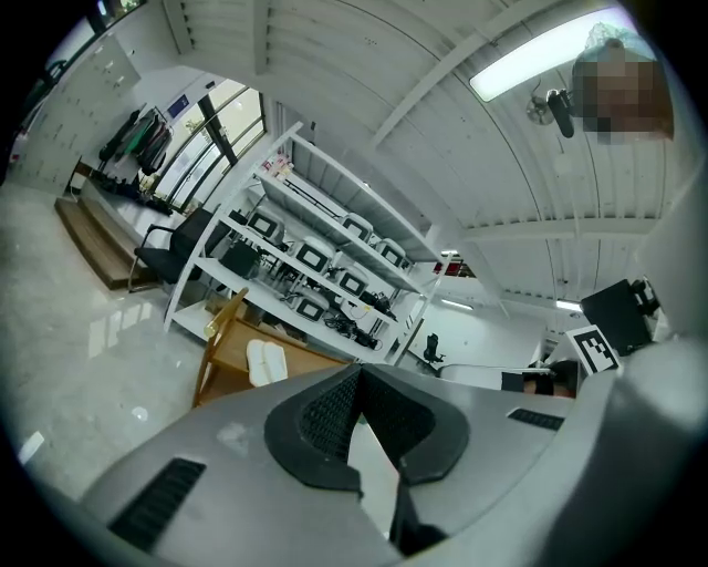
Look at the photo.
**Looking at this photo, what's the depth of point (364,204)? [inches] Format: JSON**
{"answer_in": 61.6}

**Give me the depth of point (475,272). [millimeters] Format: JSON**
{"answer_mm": 2852}

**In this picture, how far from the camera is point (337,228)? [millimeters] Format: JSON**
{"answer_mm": 1247}

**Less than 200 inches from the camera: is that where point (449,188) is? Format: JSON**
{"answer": true}

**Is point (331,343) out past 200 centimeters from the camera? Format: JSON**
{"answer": false}

